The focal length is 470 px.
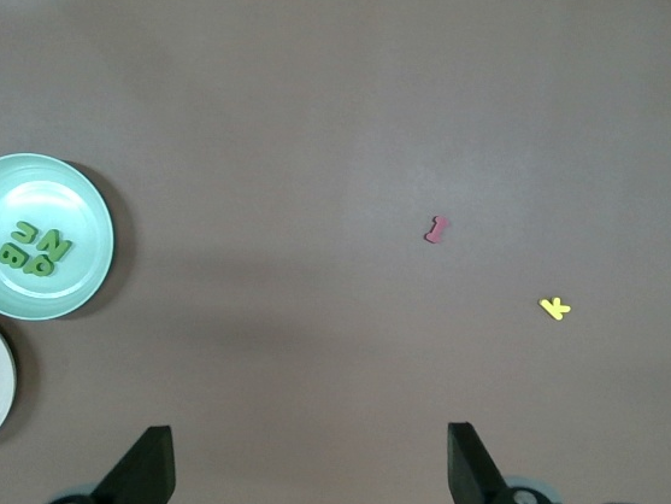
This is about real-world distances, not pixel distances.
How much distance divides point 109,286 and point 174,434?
0.207 m

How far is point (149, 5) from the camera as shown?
56.2 cm

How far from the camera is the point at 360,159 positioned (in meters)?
0.570

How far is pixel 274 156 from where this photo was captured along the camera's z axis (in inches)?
22.50

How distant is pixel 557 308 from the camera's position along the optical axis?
1.869 feet

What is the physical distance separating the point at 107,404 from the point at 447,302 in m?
0.452

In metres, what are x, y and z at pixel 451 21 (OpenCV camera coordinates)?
(0.139, -0.277, 0.557)

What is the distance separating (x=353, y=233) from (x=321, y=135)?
4.92 inches

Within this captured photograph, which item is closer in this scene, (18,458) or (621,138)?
(621,138)

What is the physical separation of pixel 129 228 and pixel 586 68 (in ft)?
1.941

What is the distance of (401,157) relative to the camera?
569 mm

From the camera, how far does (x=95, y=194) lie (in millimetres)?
556

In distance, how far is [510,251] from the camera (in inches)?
22.56

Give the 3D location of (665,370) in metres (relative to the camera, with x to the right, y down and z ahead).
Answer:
(0.420, 0.151, 0.578)

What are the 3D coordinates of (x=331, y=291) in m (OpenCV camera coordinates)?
(-0.004, 0.049, 0.580)

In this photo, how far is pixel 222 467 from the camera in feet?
1.960

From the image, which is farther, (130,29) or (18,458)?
(18,458)

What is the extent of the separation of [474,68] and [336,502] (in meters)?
0.573

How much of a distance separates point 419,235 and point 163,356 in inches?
14.03

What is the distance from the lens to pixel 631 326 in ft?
1.889
